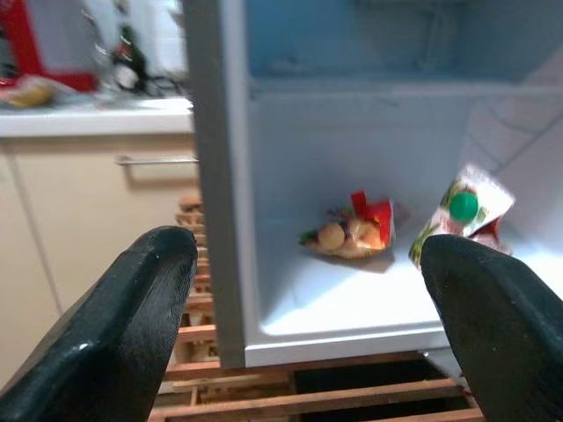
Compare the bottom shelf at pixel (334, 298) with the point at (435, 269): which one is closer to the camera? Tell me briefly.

Looks like the point at (435, 269).

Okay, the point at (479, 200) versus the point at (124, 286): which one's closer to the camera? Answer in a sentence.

The point at (124, 286) sits closer.

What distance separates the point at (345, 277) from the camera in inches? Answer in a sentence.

The depth is 14.8 inches.

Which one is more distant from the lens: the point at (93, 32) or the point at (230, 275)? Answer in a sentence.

The point at (93, 32) is the more distant one.

